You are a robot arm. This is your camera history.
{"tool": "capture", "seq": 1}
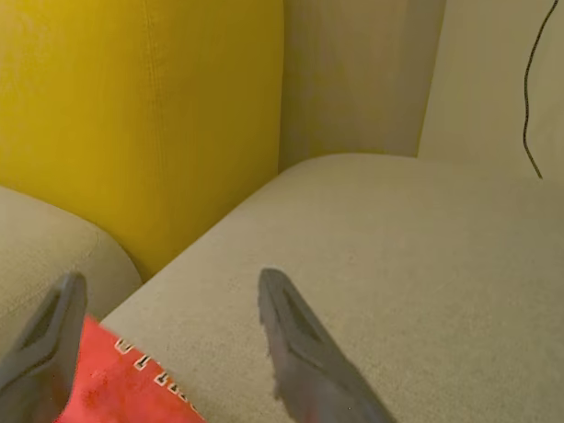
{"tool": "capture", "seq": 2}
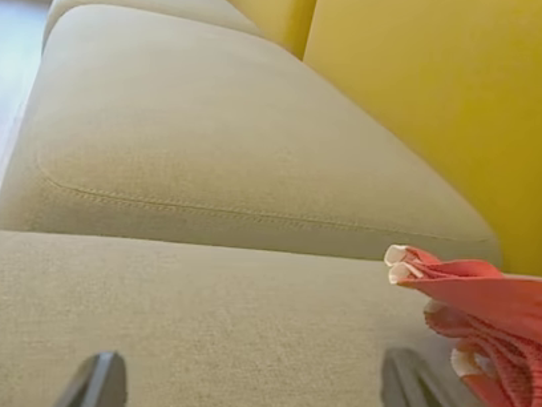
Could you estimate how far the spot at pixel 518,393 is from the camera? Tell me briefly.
About 31.0 cm from the camera.
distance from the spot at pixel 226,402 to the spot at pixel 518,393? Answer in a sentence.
The distance is about 14.3 cm.
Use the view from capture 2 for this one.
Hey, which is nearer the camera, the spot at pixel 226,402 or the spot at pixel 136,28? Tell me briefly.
The spot at pixel 226,402, I think.
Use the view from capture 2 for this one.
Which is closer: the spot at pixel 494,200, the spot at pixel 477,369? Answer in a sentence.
That's the spot at pixel 477,369.
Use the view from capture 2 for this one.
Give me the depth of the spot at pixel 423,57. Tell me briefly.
Roughly 112.5 cm from the viewpoint.
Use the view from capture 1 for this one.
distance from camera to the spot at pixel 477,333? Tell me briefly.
Close to 32.7 cm.
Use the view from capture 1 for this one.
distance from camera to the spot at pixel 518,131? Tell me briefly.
Somewhere near 86.2 cm.
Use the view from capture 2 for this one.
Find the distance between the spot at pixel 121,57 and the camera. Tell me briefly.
Estimated at 104.7 cm.
